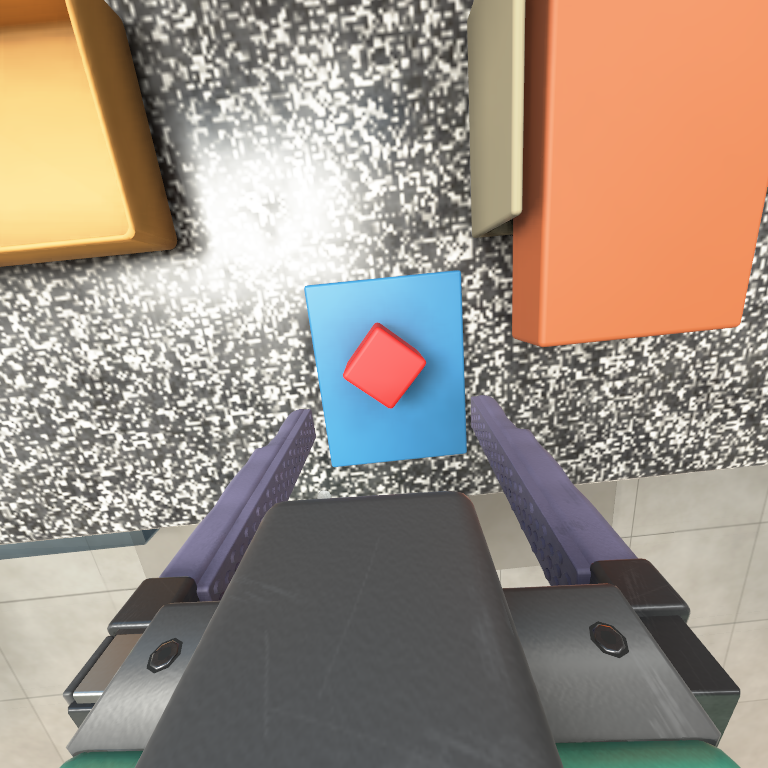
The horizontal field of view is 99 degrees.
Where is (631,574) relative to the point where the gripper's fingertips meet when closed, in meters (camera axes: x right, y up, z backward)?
(0.046, -0.021, 0.103)

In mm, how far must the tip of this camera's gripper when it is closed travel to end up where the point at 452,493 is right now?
120

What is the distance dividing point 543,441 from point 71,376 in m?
0.469

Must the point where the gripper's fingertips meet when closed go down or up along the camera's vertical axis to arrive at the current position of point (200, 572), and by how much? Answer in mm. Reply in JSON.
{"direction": "down", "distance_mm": 27}

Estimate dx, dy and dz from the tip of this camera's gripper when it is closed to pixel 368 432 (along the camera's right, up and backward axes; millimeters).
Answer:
(-19, -31, -154)

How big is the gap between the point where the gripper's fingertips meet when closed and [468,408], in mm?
179

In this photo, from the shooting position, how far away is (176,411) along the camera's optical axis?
31.8cm

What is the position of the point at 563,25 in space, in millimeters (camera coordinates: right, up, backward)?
(96, 193, -174)

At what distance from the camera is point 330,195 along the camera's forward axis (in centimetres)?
27.2

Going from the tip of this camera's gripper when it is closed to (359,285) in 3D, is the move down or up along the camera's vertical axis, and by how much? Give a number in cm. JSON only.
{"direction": "up", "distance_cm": 10.4}

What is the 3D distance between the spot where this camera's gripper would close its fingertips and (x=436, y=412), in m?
0.159

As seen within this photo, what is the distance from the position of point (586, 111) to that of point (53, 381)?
1.546 feet

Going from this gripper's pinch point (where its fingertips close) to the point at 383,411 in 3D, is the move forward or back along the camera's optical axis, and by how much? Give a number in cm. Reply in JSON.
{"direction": "forward", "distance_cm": 14.9}

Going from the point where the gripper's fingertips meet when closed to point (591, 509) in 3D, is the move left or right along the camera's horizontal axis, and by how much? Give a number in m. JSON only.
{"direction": "right", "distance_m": 0.050}

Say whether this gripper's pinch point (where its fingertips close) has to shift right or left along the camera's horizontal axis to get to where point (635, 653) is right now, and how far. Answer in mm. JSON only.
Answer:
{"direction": "right", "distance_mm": 31}

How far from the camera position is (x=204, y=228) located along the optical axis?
0.905ft

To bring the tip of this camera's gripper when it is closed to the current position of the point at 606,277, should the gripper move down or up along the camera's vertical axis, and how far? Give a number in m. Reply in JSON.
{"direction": "up", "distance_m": 0.086}

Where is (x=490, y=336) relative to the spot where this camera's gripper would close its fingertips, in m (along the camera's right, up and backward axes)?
(0.098, 0.062, -0.140)

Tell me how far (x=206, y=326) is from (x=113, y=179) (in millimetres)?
130

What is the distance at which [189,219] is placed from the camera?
0.898 feet
